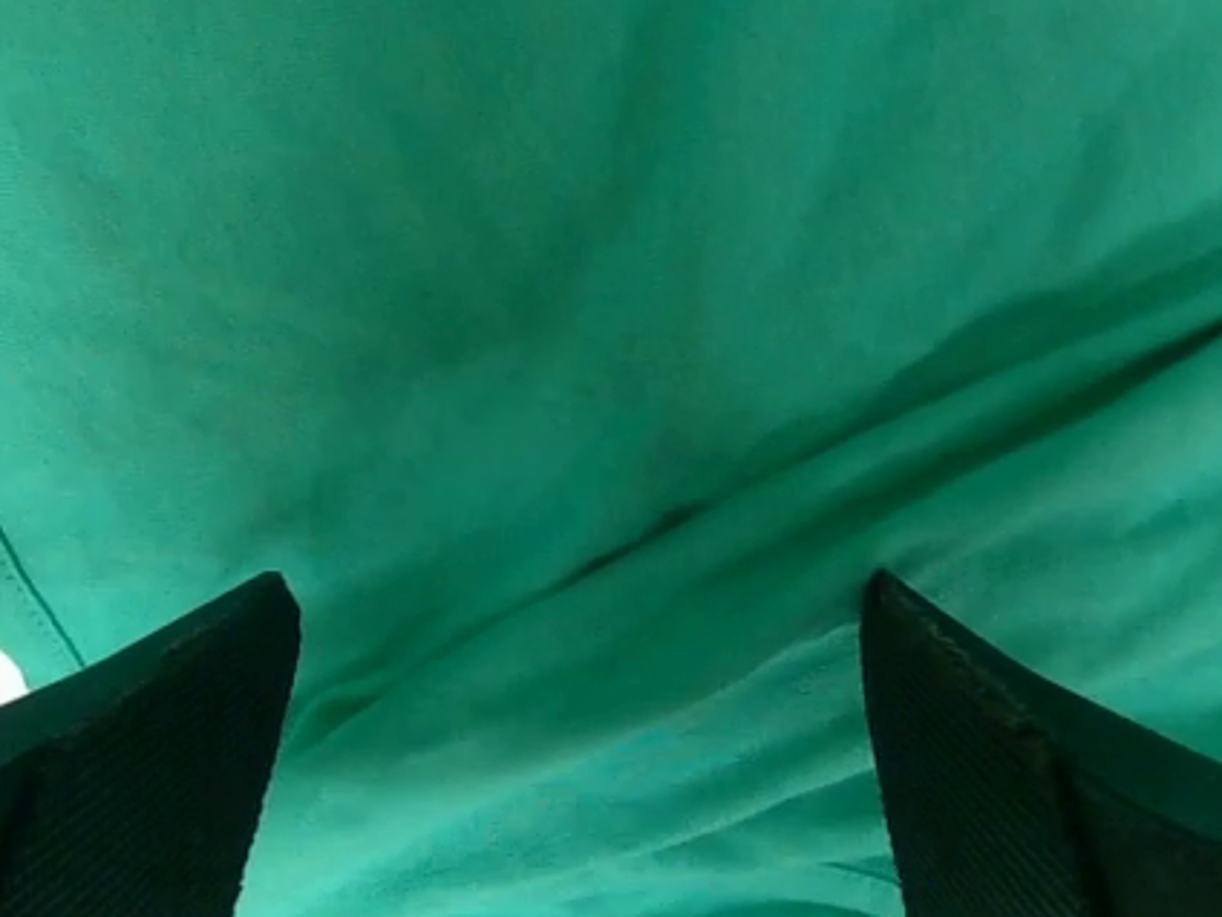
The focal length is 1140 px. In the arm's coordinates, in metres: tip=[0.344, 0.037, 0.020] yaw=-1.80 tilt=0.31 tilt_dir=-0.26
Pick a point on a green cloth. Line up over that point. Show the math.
Green cloth: at (563, 209)
Where the gripper would land: (573, 545)
Error right in the image: about 0.000 m
Error up in the image: about 0.048 m
Image right, in the arm's axes = (cos(yaw), sin(yaw)) = (cos(-1.80), sin(-1.80)) = (-0.227, -0.974)
Image up, in the arm's axes = (-sin(yaw), cos(yaw)) = (0.974, -0.227)
Move = error right * image right + error up * image up = 0.000 * (-0.227, -0.974) + 0.048 * (0.974, -0.227) = (0.047, -0.011) m
Target = tip + move = (0.344, 0.037) + (0.047, -0.011) = (0.391, 0.026) m
Distance to move = sqrt(0.047^2 + (-0.011)^2) = 0.048 m
Already lined up (within 0.02 m)? 0.048 >= 0.02, so no
